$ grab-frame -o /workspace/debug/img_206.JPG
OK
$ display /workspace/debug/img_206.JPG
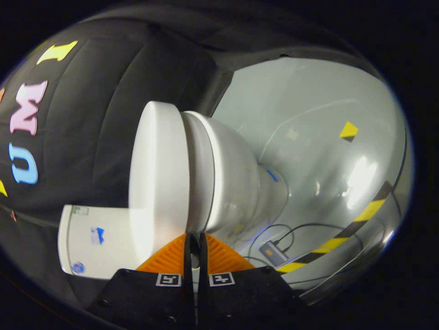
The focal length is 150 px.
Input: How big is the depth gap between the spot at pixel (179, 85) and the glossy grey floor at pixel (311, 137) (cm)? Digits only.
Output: 31
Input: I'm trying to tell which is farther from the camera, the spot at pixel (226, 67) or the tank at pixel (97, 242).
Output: spot at pixel (226, 67)
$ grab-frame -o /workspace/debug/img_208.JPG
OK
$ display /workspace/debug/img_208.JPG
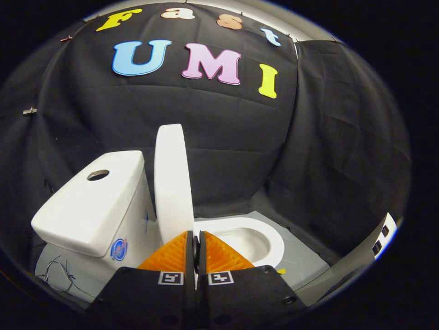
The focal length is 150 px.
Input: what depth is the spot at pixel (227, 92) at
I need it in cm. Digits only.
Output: 77
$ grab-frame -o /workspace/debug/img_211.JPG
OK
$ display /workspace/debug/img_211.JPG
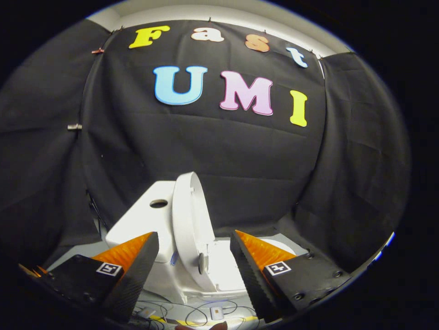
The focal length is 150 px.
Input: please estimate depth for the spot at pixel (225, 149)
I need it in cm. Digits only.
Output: 87
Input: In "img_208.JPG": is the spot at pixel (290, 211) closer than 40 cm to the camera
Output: No.
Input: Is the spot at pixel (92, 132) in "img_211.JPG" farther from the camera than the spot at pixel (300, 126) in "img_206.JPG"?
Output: Yes.
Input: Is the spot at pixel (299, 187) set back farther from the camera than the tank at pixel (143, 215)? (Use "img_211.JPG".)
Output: Yes.
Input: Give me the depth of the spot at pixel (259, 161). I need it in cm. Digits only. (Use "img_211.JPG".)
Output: 94
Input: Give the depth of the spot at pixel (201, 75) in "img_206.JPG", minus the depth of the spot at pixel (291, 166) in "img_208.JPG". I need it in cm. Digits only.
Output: -40
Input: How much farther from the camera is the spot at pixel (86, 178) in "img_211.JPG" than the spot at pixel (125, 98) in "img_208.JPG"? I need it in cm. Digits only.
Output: 14
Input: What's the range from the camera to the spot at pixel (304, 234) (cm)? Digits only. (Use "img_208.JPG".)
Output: 91
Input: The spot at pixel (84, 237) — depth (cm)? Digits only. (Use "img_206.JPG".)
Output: 27
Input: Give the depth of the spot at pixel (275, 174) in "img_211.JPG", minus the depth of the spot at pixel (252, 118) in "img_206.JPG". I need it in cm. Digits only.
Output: 42
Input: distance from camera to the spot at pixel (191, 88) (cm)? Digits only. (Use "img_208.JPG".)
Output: 67
